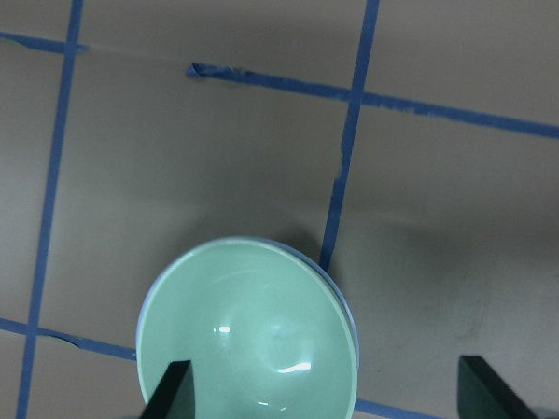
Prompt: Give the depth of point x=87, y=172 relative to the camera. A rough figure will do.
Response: Estimated at 384 millimeters.

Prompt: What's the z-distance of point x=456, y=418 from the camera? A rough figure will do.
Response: 357 millimeters.

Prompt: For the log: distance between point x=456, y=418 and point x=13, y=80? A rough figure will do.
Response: 481 millimeters or so.

